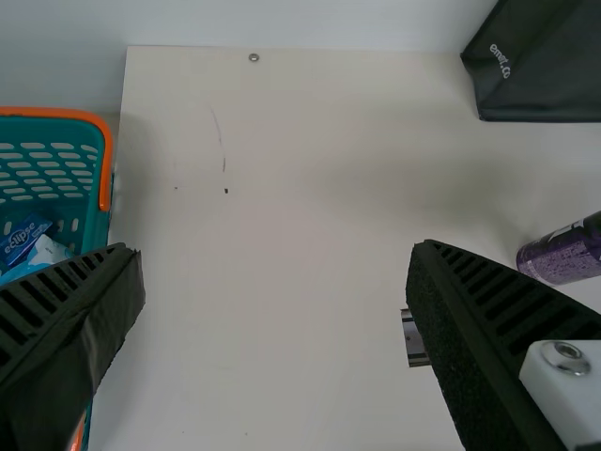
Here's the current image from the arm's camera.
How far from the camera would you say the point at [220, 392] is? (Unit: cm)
35.3 centimetres
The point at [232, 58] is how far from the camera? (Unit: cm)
50.3 centimetres
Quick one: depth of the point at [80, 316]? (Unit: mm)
81 millimetres
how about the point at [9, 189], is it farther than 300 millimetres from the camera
yes
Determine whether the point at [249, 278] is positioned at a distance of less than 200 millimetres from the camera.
no
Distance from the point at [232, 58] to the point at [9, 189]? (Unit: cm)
35.1 centimetres
